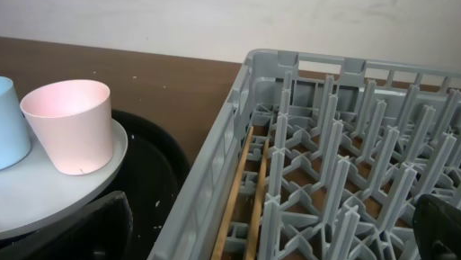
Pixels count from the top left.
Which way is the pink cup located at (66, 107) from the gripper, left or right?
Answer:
Left
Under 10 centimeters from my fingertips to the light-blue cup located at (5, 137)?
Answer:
Nope
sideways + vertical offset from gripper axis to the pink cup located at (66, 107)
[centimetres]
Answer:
Left by 22.5 centimeters, down by 6.9 centimeters
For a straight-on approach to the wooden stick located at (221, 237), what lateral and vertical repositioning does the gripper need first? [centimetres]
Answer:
Left by 4.0 centimeters, down by 13.7 centimeters
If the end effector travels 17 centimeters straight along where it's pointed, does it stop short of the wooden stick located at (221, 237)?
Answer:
Nope
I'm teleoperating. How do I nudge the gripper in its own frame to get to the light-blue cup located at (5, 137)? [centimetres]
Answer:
Left by 27.8 centimeters, down by 9.1 centimeters, forward by 18.8 centimeters
